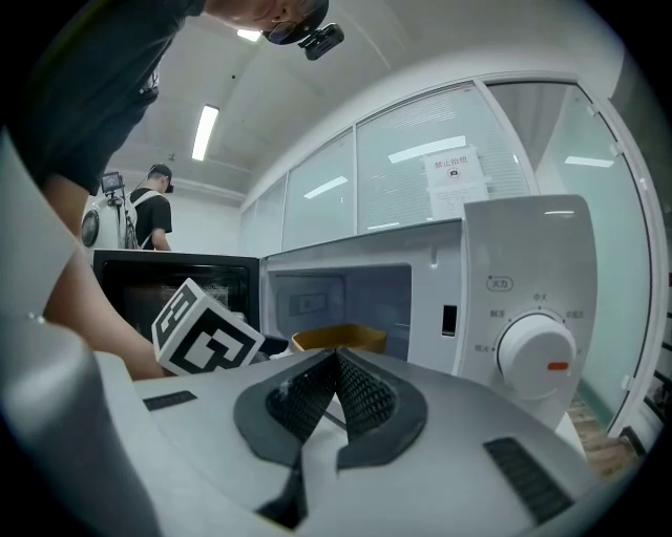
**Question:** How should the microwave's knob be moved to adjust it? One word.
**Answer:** Turn

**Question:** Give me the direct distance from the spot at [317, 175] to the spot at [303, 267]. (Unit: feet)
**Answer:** 5.0

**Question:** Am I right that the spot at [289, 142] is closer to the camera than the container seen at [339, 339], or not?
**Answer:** no

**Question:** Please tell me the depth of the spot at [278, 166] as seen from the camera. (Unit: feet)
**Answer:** 6.6

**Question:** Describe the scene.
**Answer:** A wide-angle view from a gripper with dark jaws faces an open white microwave with a yellow container inside. A person in a dark top leans in on the left, near a cube with black-and-white markers, and another person stands in the background. Behind the microwave are glass partitions, one with a notice on it.

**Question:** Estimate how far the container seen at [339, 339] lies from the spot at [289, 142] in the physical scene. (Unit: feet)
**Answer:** 8.7

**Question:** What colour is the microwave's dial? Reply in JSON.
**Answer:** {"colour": "white"}

